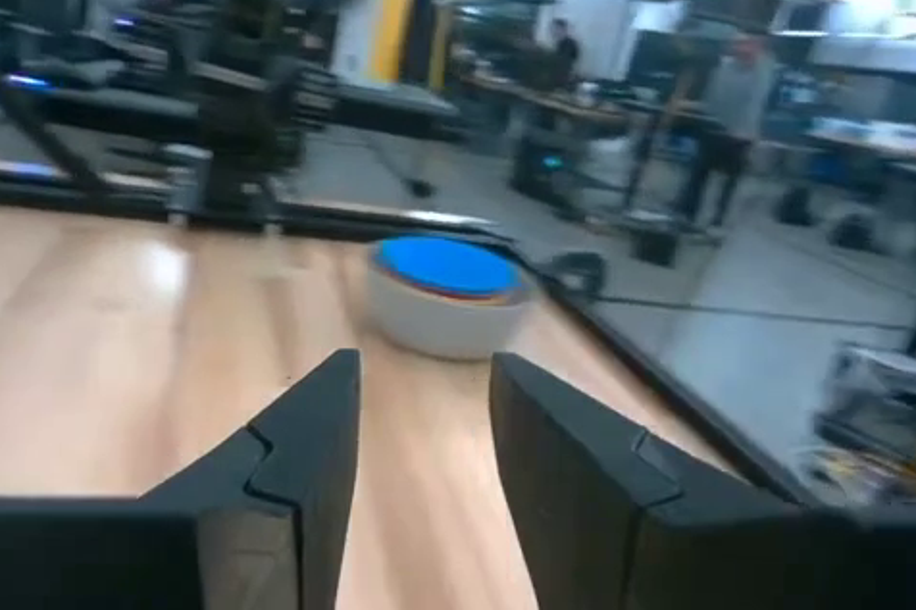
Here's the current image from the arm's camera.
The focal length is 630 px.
Question for the scene: gripper goes 25 centimetres ahead in its facing direction — is the grey outer bowl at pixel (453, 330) still beyond it? Yes or no?
yes
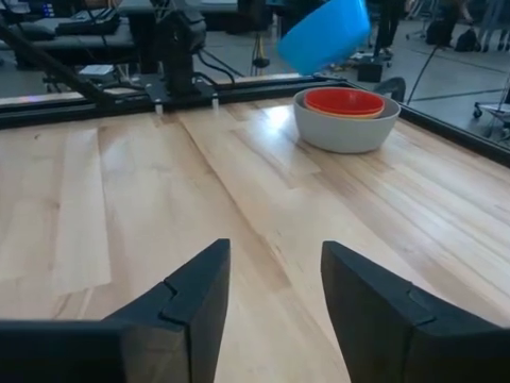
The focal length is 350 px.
Question for the scene: gripper goes 50 centimetres ahead in its facing direction — is the light blue bowl at pixel (318, 44) still beyond it? Yes or no?
no
